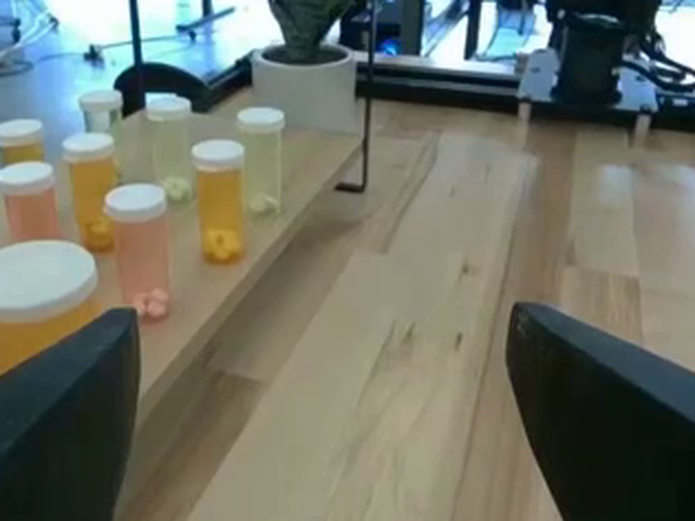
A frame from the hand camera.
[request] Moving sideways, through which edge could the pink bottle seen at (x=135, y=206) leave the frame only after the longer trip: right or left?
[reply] right
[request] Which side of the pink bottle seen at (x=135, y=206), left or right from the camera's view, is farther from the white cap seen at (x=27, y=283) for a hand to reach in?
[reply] right
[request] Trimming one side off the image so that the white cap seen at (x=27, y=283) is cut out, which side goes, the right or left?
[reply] left
